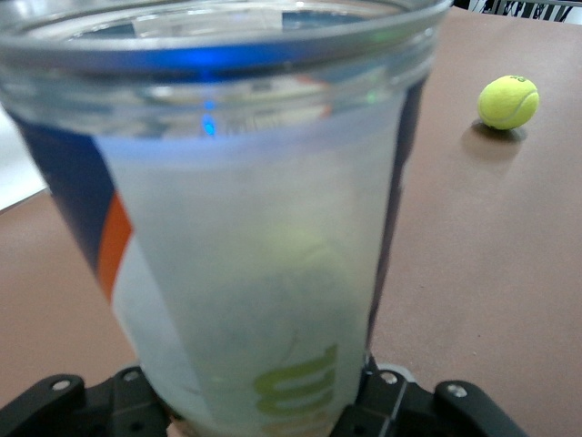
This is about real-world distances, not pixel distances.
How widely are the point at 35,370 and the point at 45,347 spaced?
17 millimetres

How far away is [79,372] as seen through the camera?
23.2 centimetres

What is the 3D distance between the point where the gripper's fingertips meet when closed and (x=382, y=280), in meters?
0.07

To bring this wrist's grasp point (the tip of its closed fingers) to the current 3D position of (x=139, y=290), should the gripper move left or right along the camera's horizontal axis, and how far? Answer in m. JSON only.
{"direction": "left", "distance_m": 0.021}

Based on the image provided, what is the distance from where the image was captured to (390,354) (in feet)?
0.79

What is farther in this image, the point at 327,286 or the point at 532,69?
the point at 532,69

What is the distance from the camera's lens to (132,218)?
6.4 centimetres

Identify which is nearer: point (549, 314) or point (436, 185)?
point (549, 314)

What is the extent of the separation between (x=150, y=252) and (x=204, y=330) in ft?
0.07

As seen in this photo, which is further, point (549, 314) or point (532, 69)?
point (532, 69)

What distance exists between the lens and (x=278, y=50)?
0.06 meters

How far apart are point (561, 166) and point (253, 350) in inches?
18.45

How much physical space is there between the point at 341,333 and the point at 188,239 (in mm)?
44

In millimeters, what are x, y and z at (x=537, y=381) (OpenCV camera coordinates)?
(156, 102, 223)

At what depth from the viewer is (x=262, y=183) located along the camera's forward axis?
0.200 ft

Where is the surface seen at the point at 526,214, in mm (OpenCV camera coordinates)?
(229, -8, 344)

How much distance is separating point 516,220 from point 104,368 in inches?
14.57

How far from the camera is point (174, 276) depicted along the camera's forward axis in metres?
0.07

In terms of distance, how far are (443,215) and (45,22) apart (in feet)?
1.08

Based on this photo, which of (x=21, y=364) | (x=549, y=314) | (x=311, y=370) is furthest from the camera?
(x=549, y=314)

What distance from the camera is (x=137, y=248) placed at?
0.218ft

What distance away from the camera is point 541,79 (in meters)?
0.61

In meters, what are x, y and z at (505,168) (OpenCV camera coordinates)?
(0.243, -0.062, 0.403)

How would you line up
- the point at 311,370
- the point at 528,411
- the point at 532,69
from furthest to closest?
1. the point at 532,69
2. the point at 528,411
3. the point at 311,370

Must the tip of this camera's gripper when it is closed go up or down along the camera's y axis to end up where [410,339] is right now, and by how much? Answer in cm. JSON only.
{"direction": "down", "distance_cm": 2.0}

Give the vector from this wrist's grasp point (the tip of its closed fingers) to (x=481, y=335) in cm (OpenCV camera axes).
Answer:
(14.4, 1.8, 8.4)

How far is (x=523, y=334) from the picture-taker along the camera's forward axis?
0.813 feet
